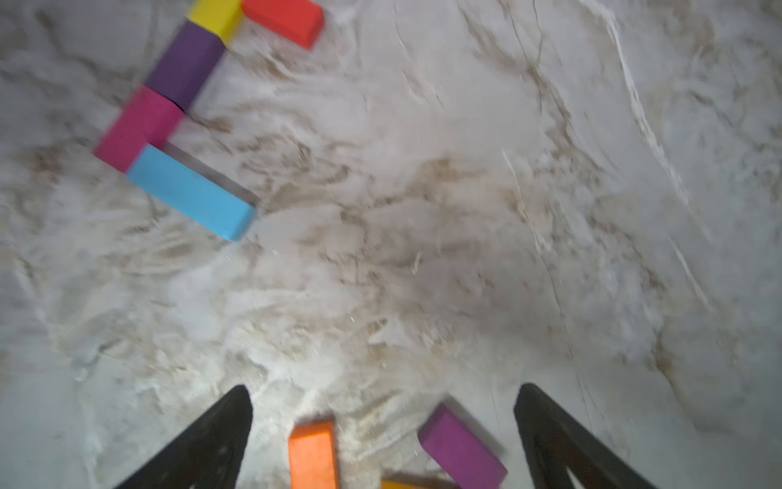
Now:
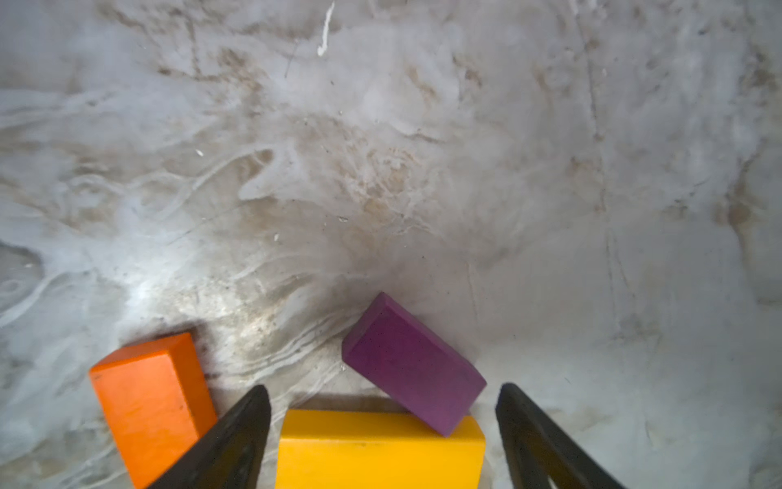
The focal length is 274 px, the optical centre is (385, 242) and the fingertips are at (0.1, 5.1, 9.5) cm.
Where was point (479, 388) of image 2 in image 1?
[503, 475]
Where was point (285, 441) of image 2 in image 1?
out of view
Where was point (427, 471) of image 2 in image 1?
out of view
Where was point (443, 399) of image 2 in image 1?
[481, 481]
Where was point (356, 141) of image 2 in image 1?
[429, 315]
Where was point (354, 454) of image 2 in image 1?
out of view
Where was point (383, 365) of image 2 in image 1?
[443, 451]
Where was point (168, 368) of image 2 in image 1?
[327, 441]
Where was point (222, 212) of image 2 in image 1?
[358, 350]
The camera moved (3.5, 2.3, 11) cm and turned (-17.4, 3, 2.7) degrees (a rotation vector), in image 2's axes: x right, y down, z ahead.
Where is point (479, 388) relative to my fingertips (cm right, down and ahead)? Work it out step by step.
In image 1: (503, 475)
Lens distortion: small, but non-square pixels can throw off triangulation
Depth by eye: about 11.8 cm
Right of the camera: about 4.0 cm
Down from the camera: about 5.8 cm
Offset = (right, down, depth) - fingertips = (4.0, 5.8, 11.8) - (0.1, 5.1, 9.5) = (3.9, 0.7, 2.3) cm
If I closed now, would that point be between the fingertips? no
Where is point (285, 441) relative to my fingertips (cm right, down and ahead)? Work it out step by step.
In image 1: out of view, so can't triangulate
Depth by eye: about 11.1 cm
Right of the camera: about -4.1 cm
Down from the camera: about 7.5 cm
Offset = (right, down, depth) - fingertips = (-4.1, 7.5, 11.1) - (0.1, 5.1, 9.5) = (-4.2, 2.4, 1.6) cm
If I closed now, would that point be between the fingertips? no
